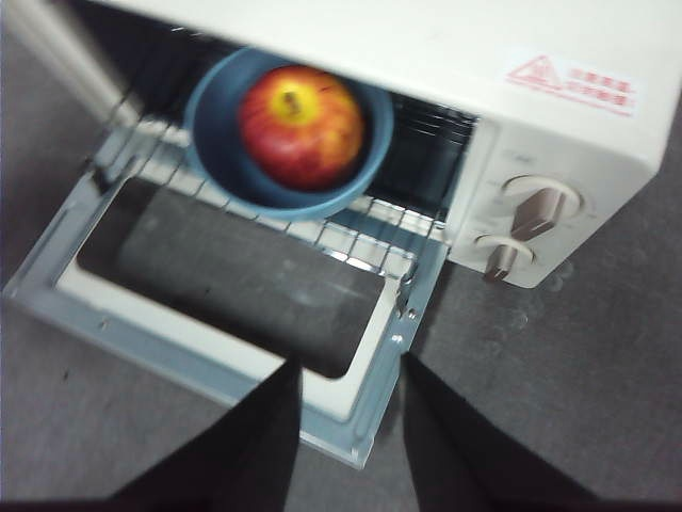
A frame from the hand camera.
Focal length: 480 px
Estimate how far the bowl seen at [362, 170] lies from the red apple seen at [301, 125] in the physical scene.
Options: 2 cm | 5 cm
5 cm
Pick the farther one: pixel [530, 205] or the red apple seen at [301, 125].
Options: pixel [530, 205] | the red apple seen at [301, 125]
the red apple seen at [301, 125]
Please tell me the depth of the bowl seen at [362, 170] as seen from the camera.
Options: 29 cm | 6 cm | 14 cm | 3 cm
29 cm
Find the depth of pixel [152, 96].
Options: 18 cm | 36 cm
36 cm
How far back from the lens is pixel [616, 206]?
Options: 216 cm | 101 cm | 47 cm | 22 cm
22 cm
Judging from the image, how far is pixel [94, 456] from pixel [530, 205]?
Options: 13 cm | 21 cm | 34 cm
34 cm
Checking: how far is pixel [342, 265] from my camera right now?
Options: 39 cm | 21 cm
39 cm
